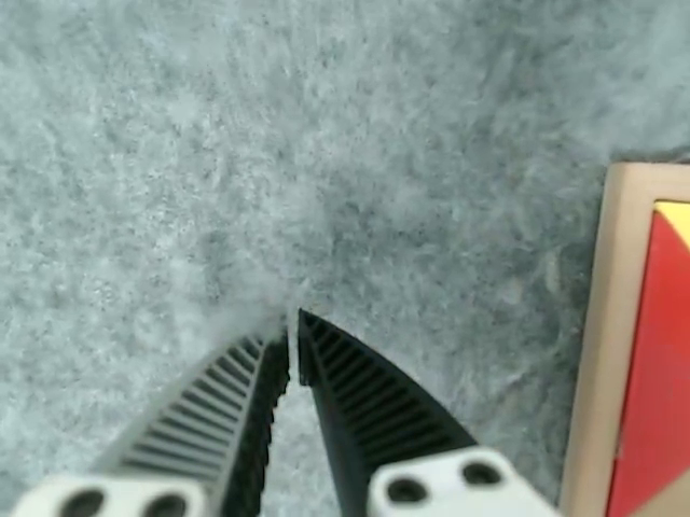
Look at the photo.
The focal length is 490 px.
quick q: the tray at pixel (x=592, y=345) farther from cam than the surface at (x=207, y=447)? Reply YES or NO.
Answer: YES
The surface at (x=43, y=425) — depth?
Answer: 13.9 cm
For this image, determine the depth of the surface at (x=308, y=304).
Answer: 13.5 cm
what is distance of the surface at (x=573, y=319) to the camera
Answer: 13.9 cm
Would the surface at (x=120, y=114) be more than 27 cm from the camera in this shot? Reply YES or NO.
Answer: NO
How far does the camera sit from the surface at (x=55, y=323)?
Answer: 13.3 cm
How far away does the surface at (x=425, y=220) sit from the point where this was shot?
Answer: 13.2 cm
what is distance between the surface at (x=55, y=323) and the tray at pixel (x=592, y=345)
Answer: 14.5 cm
